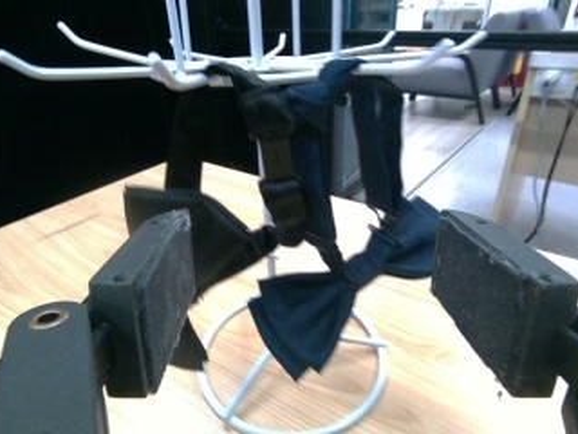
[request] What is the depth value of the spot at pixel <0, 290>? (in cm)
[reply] 36.8 cm
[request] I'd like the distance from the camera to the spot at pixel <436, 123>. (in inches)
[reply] 115.1 in
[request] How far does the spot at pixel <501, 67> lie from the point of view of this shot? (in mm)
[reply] 3032 mm
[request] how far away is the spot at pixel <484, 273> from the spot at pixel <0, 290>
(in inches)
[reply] 17.0 in
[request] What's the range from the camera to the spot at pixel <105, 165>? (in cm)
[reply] 120.1 cm
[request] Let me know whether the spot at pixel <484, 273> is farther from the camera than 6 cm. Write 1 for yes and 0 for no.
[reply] 1
